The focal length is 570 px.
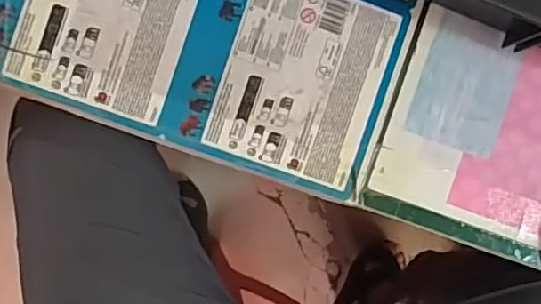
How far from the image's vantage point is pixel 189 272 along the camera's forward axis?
558 mm

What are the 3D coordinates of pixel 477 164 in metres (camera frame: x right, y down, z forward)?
(0.153, 0.010, 0.420)

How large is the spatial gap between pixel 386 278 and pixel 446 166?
61.5 centimetres

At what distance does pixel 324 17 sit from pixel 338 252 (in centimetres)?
78.2

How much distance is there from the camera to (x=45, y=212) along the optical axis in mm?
536

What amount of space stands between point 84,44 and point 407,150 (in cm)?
24.0

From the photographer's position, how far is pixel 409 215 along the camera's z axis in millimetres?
416

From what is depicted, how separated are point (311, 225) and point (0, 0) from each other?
0.826 meters

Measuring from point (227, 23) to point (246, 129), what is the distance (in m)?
0.075

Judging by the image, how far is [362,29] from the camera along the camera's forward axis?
0.421 metres

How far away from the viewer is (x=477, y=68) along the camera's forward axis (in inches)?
16.69

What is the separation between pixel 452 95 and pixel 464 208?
0.084 m

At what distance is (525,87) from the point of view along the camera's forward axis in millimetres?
423

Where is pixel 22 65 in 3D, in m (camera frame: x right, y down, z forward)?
(-0.169, -0.057, 0.405)

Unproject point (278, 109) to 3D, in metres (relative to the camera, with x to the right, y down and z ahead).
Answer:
(0.006, -0.029, 0.415)

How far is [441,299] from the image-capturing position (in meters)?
0.766

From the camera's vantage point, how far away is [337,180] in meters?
0.415

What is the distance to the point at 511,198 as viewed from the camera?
0.422 metres
